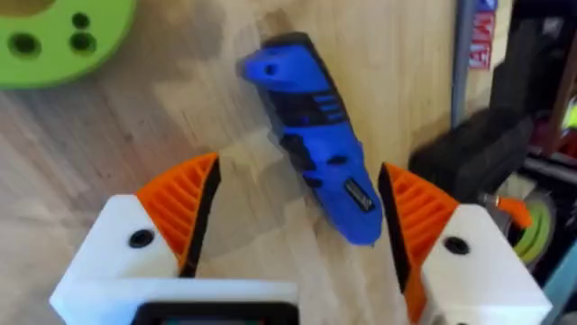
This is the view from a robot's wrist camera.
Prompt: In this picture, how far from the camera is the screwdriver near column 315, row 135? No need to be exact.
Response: 21 centimetres

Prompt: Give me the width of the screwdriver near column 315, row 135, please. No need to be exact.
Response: 5 centimetres

